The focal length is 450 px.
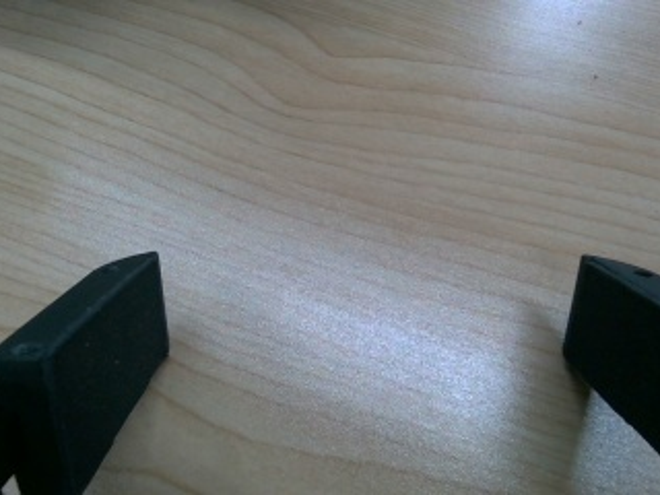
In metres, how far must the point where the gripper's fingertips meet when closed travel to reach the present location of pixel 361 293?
0.025

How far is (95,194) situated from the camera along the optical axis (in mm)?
151

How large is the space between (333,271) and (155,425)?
64 mm

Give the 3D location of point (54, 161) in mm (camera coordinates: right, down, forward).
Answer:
(-97, -30, 156)

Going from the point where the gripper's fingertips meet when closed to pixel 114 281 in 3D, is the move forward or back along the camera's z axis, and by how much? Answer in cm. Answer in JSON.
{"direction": "back", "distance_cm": 3.4}

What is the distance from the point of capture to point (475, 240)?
0.146 m

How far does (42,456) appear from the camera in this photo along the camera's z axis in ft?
0.204

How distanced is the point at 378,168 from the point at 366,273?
0.135 ft

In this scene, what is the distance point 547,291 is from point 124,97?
0.165m

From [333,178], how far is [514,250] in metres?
0.064

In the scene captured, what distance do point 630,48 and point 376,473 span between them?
0.652 ft

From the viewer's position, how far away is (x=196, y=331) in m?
0.130

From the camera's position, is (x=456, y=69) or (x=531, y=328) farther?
(x=456, y=69)

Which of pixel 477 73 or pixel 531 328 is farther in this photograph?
pixel 477 73

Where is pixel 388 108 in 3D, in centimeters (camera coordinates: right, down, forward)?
(2.2, -5.3, 17.2)

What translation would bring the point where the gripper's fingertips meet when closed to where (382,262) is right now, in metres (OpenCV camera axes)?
(0.009, -0.002, 0.029)

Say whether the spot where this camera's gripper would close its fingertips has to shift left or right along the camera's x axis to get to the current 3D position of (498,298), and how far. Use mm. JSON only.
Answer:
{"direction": "right", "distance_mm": 43}

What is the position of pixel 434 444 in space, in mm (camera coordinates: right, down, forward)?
(27, 51, 117)

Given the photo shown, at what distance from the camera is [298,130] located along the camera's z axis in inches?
6.52

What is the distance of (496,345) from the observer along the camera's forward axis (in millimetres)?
130

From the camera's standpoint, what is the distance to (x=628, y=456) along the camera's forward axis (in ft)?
0.353

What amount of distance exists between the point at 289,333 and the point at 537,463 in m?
0.073

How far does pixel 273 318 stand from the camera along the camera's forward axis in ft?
0.432

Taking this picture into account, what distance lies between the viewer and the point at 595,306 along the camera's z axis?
90 millimetres
